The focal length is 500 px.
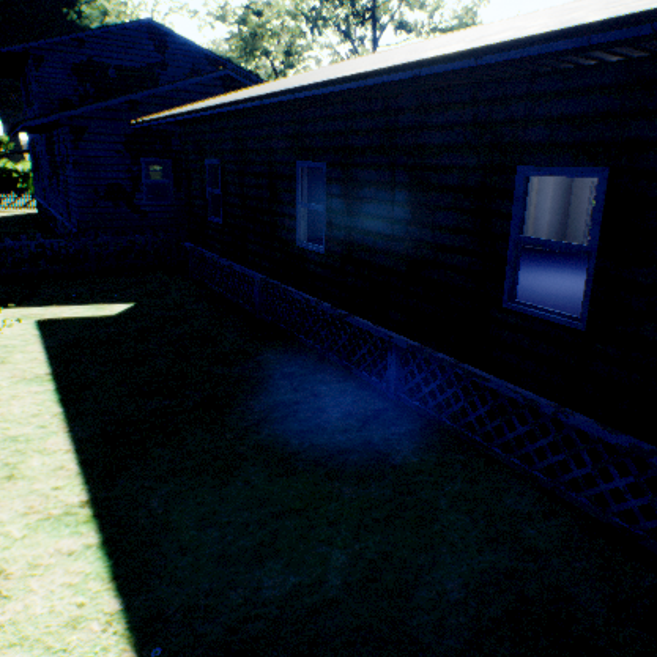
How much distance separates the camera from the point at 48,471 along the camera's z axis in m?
6.16

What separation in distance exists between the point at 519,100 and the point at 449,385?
4.73 metres

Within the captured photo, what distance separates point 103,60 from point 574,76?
2620 centimetres

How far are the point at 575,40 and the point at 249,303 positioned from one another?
9927mm

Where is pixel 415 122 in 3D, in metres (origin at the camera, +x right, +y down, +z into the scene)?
(1.18, -2.76, 6.50)

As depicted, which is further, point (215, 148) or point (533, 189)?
point (533, 189)

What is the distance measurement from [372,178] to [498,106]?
2.44 meters

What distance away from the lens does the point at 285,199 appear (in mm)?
9890

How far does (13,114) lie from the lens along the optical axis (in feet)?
246

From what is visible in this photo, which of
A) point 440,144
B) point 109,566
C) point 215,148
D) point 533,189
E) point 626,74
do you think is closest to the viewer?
point 626,74

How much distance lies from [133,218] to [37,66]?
11.7 meters

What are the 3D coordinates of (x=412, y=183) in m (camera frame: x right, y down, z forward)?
(1.17, -2.00, 6.75)

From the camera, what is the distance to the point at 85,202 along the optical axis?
1699 centimetres

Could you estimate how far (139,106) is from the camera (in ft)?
55.7

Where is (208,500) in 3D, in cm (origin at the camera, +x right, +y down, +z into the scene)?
(-126, 182, 564)

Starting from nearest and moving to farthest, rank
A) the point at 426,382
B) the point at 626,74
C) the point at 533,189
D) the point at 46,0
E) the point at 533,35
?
the point at 533,35
the point at 626,74
the point at 426,382
the point at 533,189
the point at 46,0

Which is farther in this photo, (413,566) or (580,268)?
(580,268)

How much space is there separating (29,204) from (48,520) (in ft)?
116

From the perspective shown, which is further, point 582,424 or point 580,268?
point 580,268

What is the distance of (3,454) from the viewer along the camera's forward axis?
21.4 feet

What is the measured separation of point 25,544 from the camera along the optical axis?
16.6ft

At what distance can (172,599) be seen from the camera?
443cm

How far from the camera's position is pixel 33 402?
7834 mm
